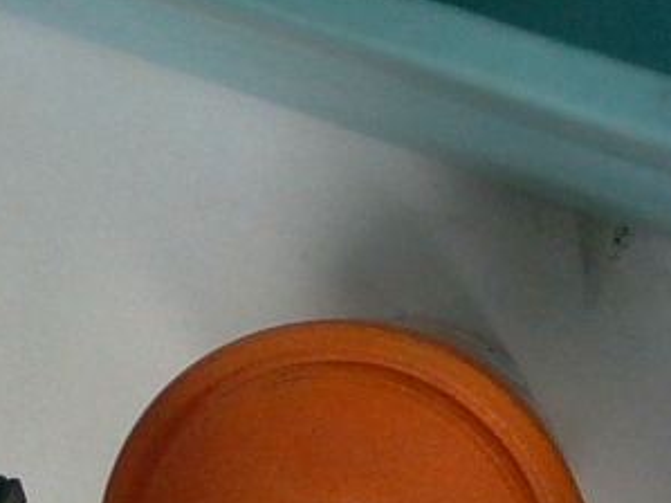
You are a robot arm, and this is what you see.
How much distance separates the camera from the spot at (550, 409) (centimetres)? No need to be exact. Spell it out. Sixteen centimetres
From the spot at (387, 481), how far is the spot at (10, 378) (centimetres)? No need to be exact. Spell it out. Eleven centimetres
How far off is the spot at (550, 409) from the spot at (461, 378) (centimetres)? No need to be exact. Spell it out. Eight centimetres
ok so the spot at (10, 378) and the spot at (559, 131), which one is further away from the camera in this shot The spot at (10, 378)
Determine whether the spot at (387, 481) is positioned at a distance of less than 4 centimetres from the camera. Answer yes or no. No
Quick one: depth of the spot at (541, 385) (centimetres)? No need to be exact. Spell it out. Sixteen centimetres
Which is closer to the camera if you compare the spot at (461, 378) and the spot at (571, 12)? The spot at (461, 378)
